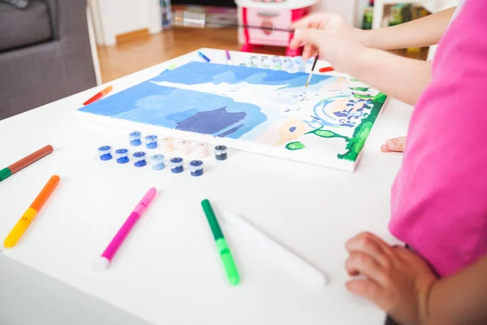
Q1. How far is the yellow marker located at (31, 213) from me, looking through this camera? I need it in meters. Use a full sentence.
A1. From the lens, the yellow marker located at (31, 213) is about 0.798 m away.

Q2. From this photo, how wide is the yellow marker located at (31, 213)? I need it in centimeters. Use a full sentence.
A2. Side to side, the width of the yellow marker located at (31, 213) is about 1.3 cm.

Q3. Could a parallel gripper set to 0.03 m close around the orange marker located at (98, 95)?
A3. yes

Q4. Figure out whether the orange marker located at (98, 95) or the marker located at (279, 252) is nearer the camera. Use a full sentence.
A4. The marker located at (279, 252) and the orange marker located at (98, 95) differ in depth, and the closer of them is the marker.

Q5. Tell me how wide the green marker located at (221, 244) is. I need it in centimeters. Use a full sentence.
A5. The breadth of the green marker located at (221, 244) is about 1.1 cm.

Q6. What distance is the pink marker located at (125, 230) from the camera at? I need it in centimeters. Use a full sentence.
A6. The distance between the lens and the pink marker located at (125, 230) is 76.0 cm.

